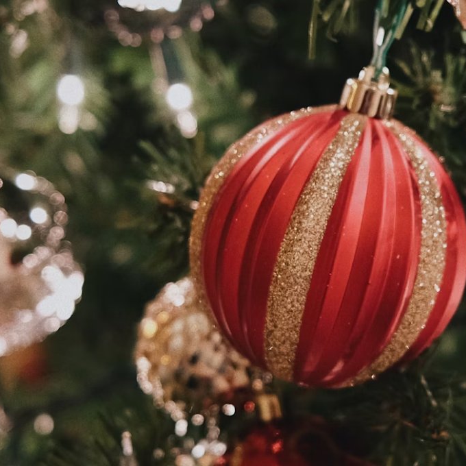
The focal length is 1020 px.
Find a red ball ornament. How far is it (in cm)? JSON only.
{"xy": [330, 242], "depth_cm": 27.1}
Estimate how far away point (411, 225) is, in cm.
27.6
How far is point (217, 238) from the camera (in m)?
0.282
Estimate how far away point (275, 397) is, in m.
0.355
